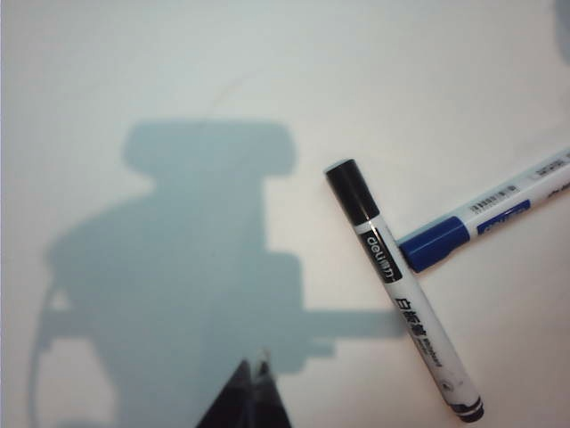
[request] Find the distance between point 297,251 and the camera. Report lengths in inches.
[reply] 8.4 inches
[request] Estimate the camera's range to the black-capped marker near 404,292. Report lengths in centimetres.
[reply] 19.5 centimetres
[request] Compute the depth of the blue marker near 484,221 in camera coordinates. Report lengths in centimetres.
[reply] 19.4 centimetres
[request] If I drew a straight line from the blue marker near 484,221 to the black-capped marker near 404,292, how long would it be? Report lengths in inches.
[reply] 2.0 inches
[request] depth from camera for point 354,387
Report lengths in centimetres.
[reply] 21.4 centimetres
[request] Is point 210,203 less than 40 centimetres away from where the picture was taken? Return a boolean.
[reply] true
